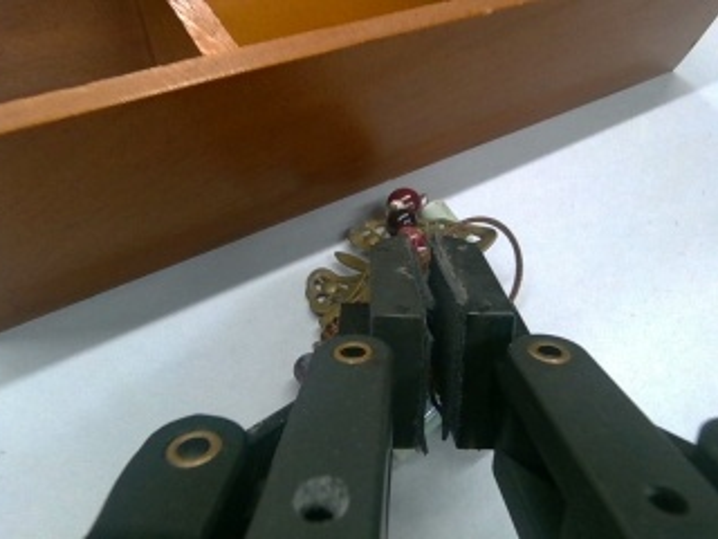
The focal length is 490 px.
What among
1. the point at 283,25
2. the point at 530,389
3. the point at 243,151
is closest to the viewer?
the point at 530,389

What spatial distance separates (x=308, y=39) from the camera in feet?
0.32

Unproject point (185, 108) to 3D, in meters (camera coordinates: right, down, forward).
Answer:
(-0.032, -0.030, 0.091)

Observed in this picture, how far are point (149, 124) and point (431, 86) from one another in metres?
0.07

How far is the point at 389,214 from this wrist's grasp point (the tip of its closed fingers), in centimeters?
1.8

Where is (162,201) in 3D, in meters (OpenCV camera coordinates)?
(-0.042, -0.015, 0.106)

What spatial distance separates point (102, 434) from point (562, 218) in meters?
0.14

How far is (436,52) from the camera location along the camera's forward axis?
0.12 metres

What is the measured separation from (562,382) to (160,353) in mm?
87

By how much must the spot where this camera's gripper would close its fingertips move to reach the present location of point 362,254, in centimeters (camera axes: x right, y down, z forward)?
(-1.2, -0.6, 1.8)

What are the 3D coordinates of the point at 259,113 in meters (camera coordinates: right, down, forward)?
(-0.021, -0.032, 0.101)

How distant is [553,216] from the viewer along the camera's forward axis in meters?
0.15

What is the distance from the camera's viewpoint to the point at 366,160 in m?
0.14

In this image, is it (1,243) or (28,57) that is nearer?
(1,243)

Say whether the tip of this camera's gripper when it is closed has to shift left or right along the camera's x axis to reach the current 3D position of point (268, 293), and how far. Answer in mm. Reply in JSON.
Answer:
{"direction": "left", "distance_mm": 35}

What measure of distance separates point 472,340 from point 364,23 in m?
0.07

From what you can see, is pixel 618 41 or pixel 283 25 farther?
pixel 283 25

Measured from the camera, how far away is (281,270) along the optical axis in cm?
12.8

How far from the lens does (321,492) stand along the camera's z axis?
0.163 ft

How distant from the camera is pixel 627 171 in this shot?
0.16m

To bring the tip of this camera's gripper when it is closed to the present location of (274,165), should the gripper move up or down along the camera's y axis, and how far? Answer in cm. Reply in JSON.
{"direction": "up", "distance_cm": 2.7}

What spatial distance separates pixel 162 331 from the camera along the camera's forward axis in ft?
0.38

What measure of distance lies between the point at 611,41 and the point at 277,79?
121 mm

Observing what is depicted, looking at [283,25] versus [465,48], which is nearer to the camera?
[465,48]

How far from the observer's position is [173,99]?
8.8 cm

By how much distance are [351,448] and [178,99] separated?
0.07 m

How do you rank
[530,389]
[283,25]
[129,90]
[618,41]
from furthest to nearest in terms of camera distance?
[283,25]
[618,41]
[129,90]
[530,389]
